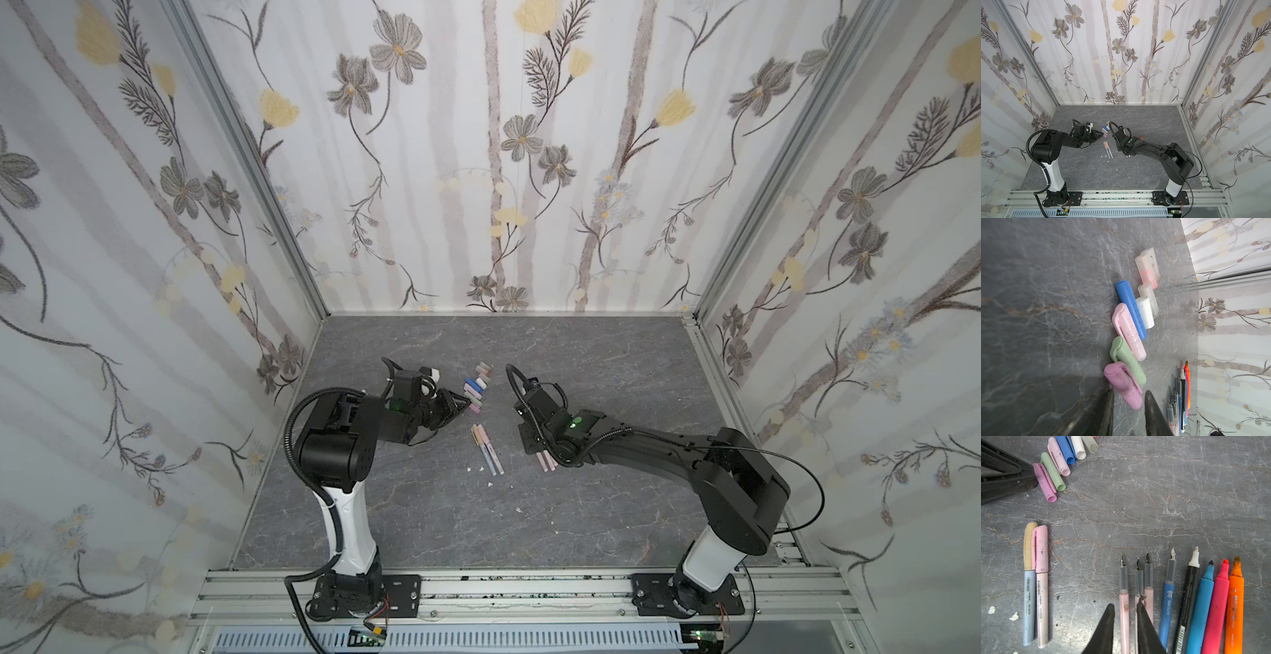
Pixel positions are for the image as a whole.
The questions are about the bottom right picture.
**Determine the distance from the pink pen @ 1124,596 to the bare pens @ 1169,596. Measure in centimeters.**
approximately 5.6 centimeters

**How far away from the viewer does the pink pen @ 1124,596 sit, in centimeters?**
approximately 15.5 centimeters

**Compared with the bare pens @ 1169,596, is the surface at 1183,498 farther from the camera? (yes/no)**
yes

**How far off is the surface at 1162,492 from whoever took this picture, in centimeters?**
approximately 19.1 centimeters

